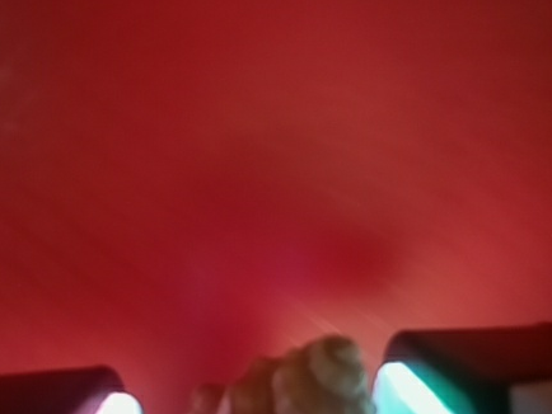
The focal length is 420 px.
**Question:** camera to the surface at x=482, y=306 distance pls
Use inches. Roughly is fine. Tell me briefly.
**Answer:** Somewhere near 4 inches.

**Question:** Please verify whether the lens is less than 7 inches from the surface at x=373, y=304.
**Answer:** Yes

**Question:** Could you work out the distance between the surface at x=431, y=184 and the surface at x=23, y=346? Use inches. Roughly is fine. Tell me briefly.
**Answer:** ~4 inches

